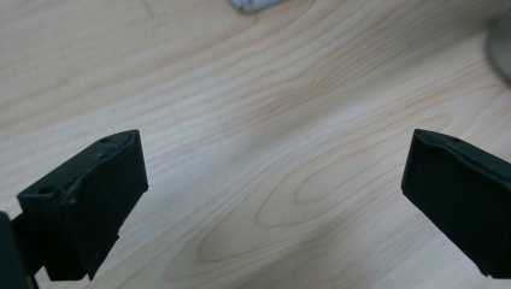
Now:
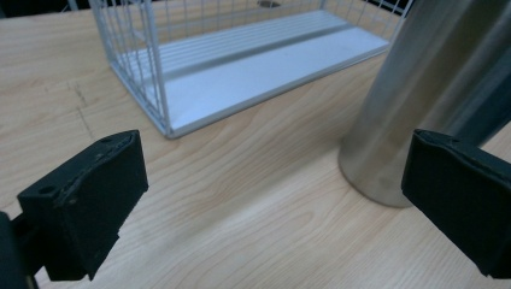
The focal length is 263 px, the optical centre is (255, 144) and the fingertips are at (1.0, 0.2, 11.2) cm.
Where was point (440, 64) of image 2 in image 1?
out of view
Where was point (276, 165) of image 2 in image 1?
[393, 51]
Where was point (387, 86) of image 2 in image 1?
out of view
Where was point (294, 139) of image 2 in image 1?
[418, 18]
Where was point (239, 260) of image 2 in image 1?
[351, 167]
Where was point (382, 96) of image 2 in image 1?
out of view
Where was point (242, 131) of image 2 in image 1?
[343, 6]
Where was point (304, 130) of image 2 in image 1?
[431, 7]
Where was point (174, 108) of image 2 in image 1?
out of view
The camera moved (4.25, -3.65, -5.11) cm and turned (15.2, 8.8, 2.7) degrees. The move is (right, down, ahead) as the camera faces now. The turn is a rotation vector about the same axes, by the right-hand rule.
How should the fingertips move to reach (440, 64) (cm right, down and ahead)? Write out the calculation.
Same point in image 1: out of view, so can't triangulate
Estimated depth ≈ 15.8 cm
Right of the camera = (x − centre x) × depth ÷ focal length = (440 − 255) × 15.8 ÷ 263 = 11.1 cm
Down from the camera = (y − centre y) × depth ÷ focal length = (64 − 144) × 15.8 ÷ 263 = -4.8 cm
From the fingertips = (right, down, depth) − fingertips = (11.1, -4.8, 15.8) − (1.0, 0.2, 11.2) = (10.1, -5.0, 4.6) cm
Between the fingers? no
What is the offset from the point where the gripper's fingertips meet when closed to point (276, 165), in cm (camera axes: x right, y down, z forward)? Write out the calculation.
Same point in image 1: (393, 51)
Lens distortion: small
Corrected for the turn = (393, 51) rotated by (-15.2, -8.8, -2.7) degrees = (337, 123)
Disparity in x = 337 − 276 = 61 px
Pixels from centre = 337 − 255 = 82 px
Depth = (focal length × move right − pixels from centre × move ahead) ÷ disparity = (263 × 4.25 − 82 × (-5.11)) ÷ 61 = (1117.75 − (-419.02)) ÷ 61 = 1536.77 ÷ 61 = 25.2 cm
Right of the camera = (x − centre x) × depth ÷ focal length = (276 − 255) × 25.2 ÷ 263 = 2.0 cm
Down from the camera = (y − centre y) × depth ÷ focal length = (165 − 144) × 25.2 ÷ 263 = 2.0 cm
From the fingertips = (right, down, depth) − fingertips = (2.0, 2.0, 25.2) − (1.0, 0.2, 11.2) = (1.0, 1.8, 14.0) cm
Between the fingers? no
